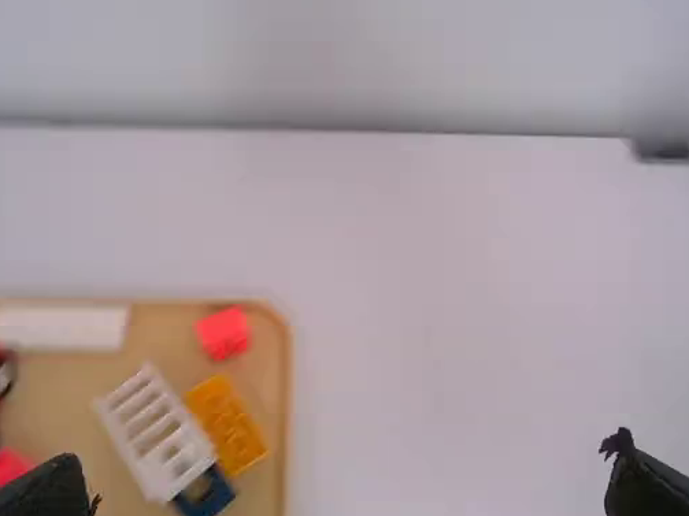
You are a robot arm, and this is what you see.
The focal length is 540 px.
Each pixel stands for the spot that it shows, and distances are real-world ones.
Query: Based on this photo, what's the distance between pixel x=102, y=493 and pixel x=182, y=101?
Result: 0.339 m
Query: Compute the depth of pixel x=612, y=508 in camera coordinates.
Result: 0.091 m
Query: Tell me how far into the scene pixel x=574, y=54 sits, measured from the camera.
Result: 0.460 m
Query: Find the real distance, not the image one, between pixel x=254, y=95 and pixel x=574, y=54.
Result: 0.281 m
Query: Pixel x=254, y=95 closer than 0.2 m to the lens?
Result: no
Query: How far away from the viewer does pixel x=308, y=185 sit?
Result: 0.475 m
Query: What's the distance from my viewpoint to pixel x=102, y=493?
Result: 0.343 m
